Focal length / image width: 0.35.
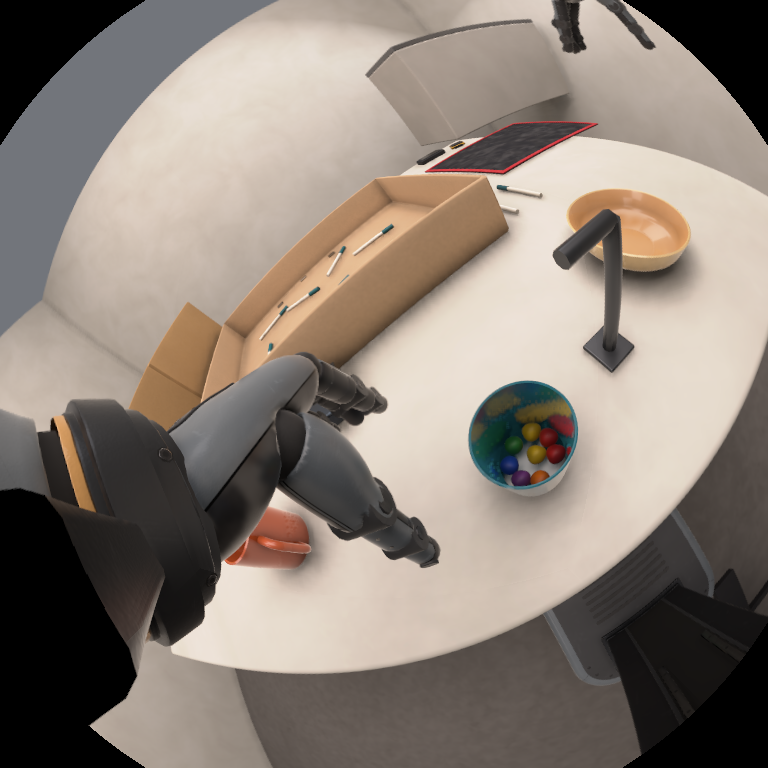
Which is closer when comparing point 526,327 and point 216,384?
point 526,327

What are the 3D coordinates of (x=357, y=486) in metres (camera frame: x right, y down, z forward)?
(-0.009, 0.036, 0.091)

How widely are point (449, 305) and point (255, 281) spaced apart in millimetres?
2144

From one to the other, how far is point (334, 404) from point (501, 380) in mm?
180

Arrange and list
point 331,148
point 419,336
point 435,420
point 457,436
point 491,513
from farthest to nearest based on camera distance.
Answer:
point 331,148 → point 419,336 → point 435,420 → point 457,436 → point 491,513

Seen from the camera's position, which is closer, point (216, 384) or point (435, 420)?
point (435, 420)

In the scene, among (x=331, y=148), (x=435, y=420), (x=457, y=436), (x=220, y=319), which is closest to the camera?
(x=457, y=436)

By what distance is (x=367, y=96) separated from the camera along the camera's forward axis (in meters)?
1.255

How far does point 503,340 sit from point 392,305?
184mm

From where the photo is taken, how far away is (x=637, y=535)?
12.4 cm

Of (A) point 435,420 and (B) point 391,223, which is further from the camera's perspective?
(B) point 391,223

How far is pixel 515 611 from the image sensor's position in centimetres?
15.2

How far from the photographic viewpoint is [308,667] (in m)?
0.202

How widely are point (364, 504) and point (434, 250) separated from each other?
0.377m

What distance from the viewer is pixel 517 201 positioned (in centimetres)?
41.1

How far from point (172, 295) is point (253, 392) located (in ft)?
8.386

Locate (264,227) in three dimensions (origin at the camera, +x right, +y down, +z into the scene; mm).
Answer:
(-938, -1228, 1752)

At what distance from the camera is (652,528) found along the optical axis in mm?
119

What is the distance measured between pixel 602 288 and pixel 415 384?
0.272 m

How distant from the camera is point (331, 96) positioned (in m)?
1.190

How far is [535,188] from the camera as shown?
15.76 inches

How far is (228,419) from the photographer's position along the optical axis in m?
0.065

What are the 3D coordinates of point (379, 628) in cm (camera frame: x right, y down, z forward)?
(-0.5, 25.4, 20.2)
